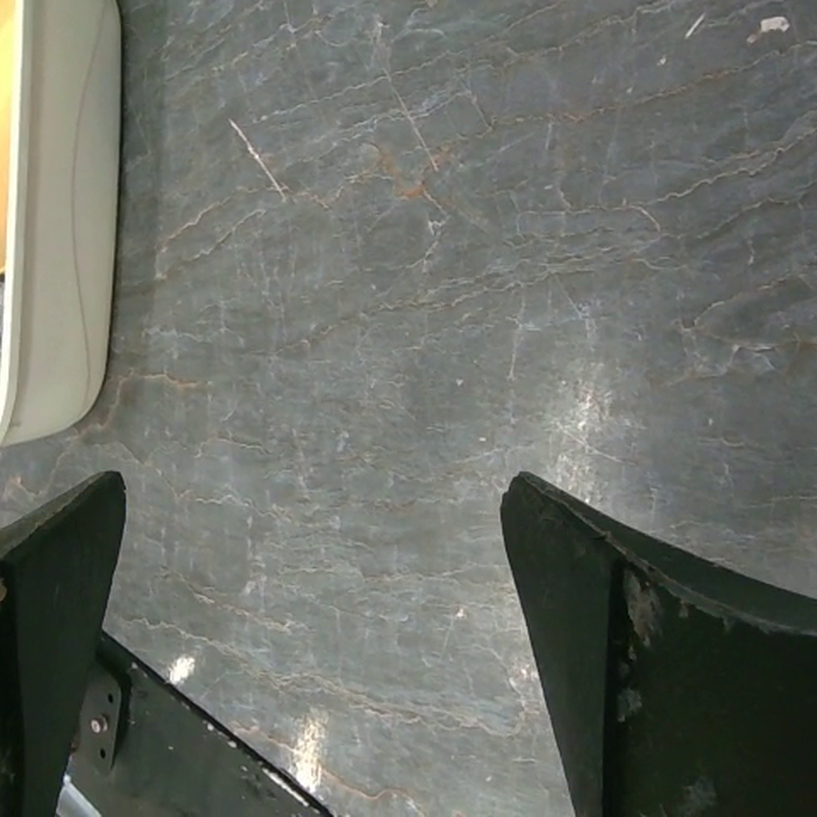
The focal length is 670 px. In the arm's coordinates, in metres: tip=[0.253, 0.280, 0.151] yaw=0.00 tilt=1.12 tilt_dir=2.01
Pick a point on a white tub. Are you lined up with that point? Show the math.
White tub: at (34, 392)
Spot straight below the gripper: (548, 473)
Error right in the image ~ -0.280 m
Error up in the image ~ 0.045 m
Image right, in the arm's axes = (cos(yaw), sin(yaw)) = (cos(0.00), sin(0.00)) = (1.000, 0.000)
Image up, in the arm's axes = (-sin(yaw), cos(yaw)) = (0.000, 1.000)
Move = error right * image right + error up * image up = -0.280 * (1.000, 0.000) + 0.045 * (0.000, 1.000) = (-0.280, 0.045) m
Goal = tip + move = (0.253, 0.280) + (-0.280, 0.045) = (-0.027, 0.325) m
Length of the move = sqrt((-0.280)**2 + 0.045**2) = 0.284 m
Lined up (within 0.02 m)? 0.284 >= 0.02, so no
